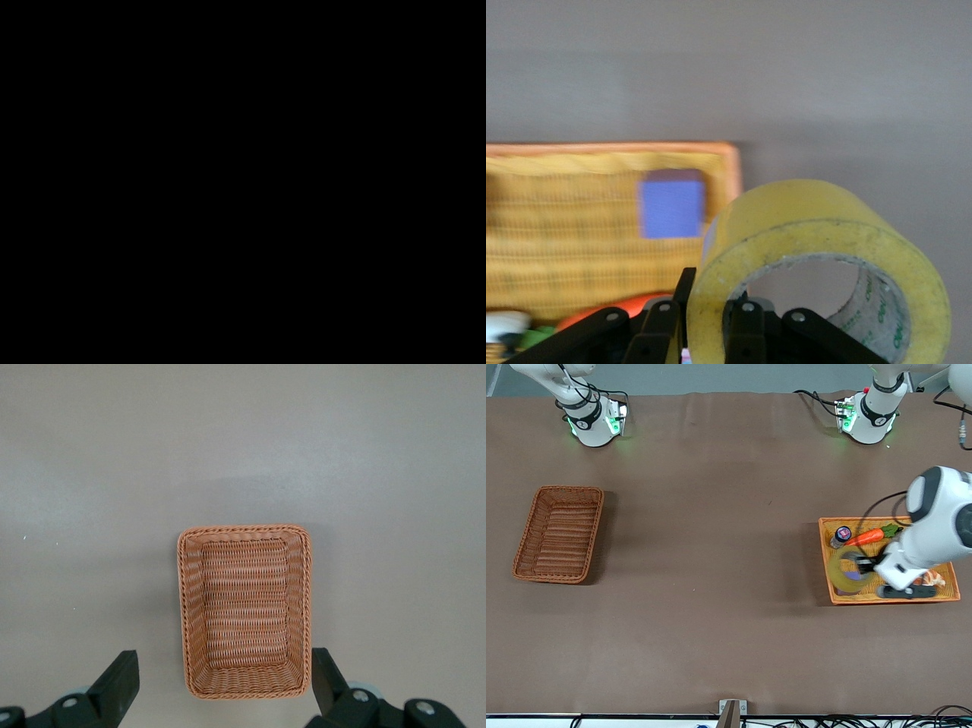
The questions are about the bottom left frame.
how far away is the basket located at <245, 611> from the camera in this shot Close to 61.3 cm.
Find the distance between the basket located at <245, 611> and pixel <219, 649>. Around 10.2 cm.
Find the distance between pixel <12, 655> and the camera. Pixel <12, 655> sits about 63.5 cm away.
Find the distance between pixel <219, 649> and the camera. Around 62.6 cm.
